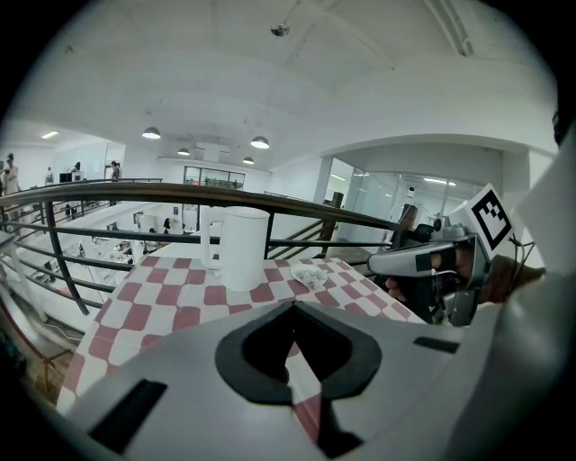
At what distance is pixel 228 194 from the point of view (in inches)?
20.52

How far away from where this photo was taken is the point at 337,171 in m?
3.99

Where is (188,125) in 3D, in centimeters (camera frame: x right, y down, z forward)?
(-344.0, -362.8, 323.2)

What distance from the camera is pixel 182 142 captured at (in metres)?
3.96

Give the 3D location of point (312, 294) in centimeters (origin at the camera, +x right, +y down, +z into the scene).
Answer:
(7.9, 21.8, 44.6)

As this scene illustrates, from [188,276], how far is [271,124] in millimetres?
4548

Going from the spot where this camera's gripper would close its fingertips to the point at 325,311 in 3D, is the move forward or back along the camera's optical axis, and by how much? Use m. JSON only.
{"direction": "back", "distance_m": 0.021}

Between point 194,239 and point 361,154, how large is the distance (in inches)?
138.27

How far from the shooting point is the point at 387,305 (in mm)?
429

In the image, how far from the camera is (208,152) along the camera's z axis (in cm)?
466.8

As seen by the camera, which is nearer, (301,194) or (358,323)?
(358,323)

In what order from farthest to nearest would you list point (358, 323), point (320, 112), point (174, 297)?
point (320, 112), point (174, 297), point (358, 323)

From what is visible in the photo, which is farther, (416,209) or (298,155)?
(298,155)

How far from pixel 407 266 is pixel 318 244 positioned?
0.71m

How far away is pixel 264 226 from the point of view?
0.38 meters

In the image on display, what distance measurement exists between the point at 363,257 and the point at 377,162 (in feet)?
8.06

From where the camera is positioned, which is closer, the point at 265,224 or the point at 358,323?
the point at 358,323

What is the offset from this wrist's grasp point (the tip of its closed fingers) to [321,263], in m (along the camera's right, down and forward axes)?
(0.158, 0.109, 0.584)

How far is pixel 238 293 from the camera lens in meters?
0.38

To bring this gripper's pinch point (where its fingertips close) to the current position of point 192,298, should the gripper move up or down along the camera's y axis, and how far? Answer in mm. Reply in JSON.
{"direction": "down", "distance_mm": 130}

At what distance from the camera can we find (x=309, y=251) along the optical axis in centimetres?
272.5

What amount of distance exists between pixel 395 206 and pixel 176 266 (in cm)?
451.8

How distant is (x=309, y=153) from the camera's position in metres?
3.17

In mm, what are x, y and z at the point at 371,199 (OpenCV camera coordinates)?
(2594, -1062, 3912)

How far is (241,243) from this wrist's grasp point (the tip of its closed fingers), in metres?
0.27

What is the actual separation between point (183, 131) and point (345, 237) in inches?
277.03

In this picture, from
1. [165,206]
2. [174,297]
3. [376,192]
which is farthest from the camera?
[165,206]
